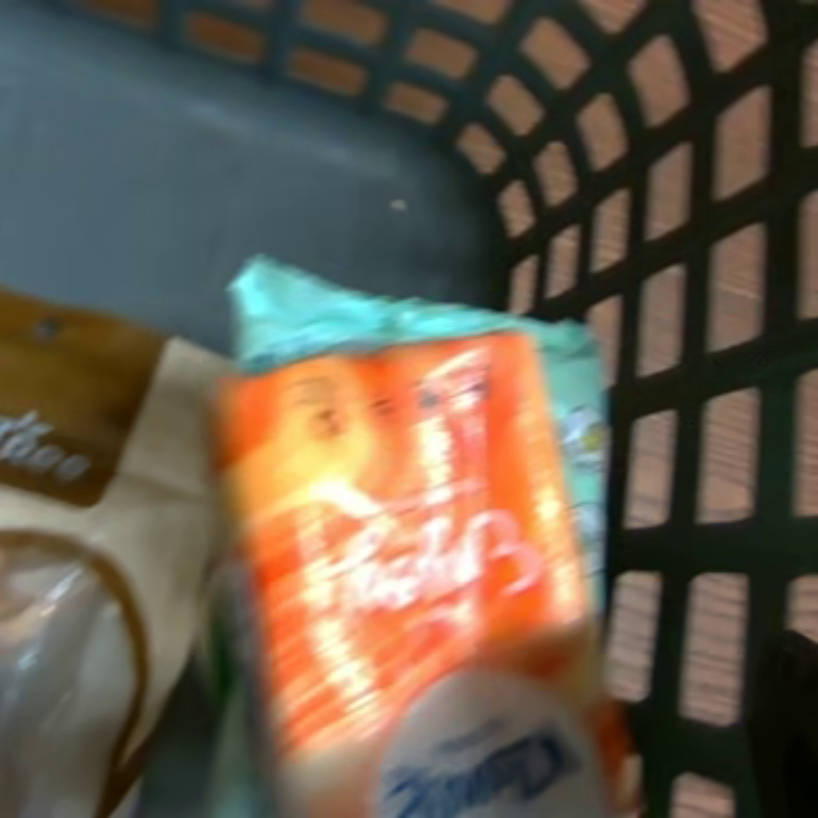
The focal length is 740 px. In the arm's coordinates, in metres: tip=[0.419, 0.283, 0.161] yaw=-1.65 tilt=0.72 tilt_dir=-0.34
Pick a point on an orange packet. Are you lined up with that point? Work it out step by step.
Orange packet: at (444, 714)
Going straight down, the gripper lands at: (329, 666)
Error right in the picture ≈ 0.017 m
Error up in the picture ≈ -0.007 m
Picture right, in the arm's axes = (cos(yaw), sin(yaw)) = (cos(-1.65), sin(-1.65)) = (-0.079, -0.997)
Picture up, in the arm's axes = (-sin(yaw), cos(yaw)) = (0.997, -0.079)
Move = error right × picture right + error up × picture up = 0.017 × (-0.079, -0.997) + (-0.007) × (0.997, -0.079) = (-0.008, -0.016) m
Goal = tip + move = (0.419, 0.283) + (-0.008, -0.016) = (0.411, 0.267) m
Length of the move = √((-0.008)² + (-0.016)²) = 0.018 m
Lined up (within 0.02 m)? 0.018 < 0.02, so yes
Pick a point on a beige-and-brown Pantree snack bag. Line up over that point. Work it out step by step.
Beige-and-brown Pantree snack bag: at (60, 396)
Going straight down, the gripper lands at: (329, 666)
Error right in the picture ≈ -0.057 m
Error up in the picture ≈ 0.064 m
Picture right, in the arm's axes = (cos(yaw), sin(yaw)) = (cos(-1.65), sin(-1.65)) = (-0.079, -0.997)
Picture up, in the arm's axes = (-sin(yaw), cos(yaw)) = (0.997, -0.079)
Move = error right × picture right + error up × picture up = -0.057 × (-0.079, -0.997) + 0.064 × (0.997, -0.079) = (0.068, 0.052) m
Goal = tip + move = (0.419, 0.283) + (0.068, 0.052) = (0.487, 0.335) m
Length of the move = √(0.068² + 0.052²) = 0.086 m
Already lined up (within 0.02 m)? 0.086 ≥ 0.02, so no
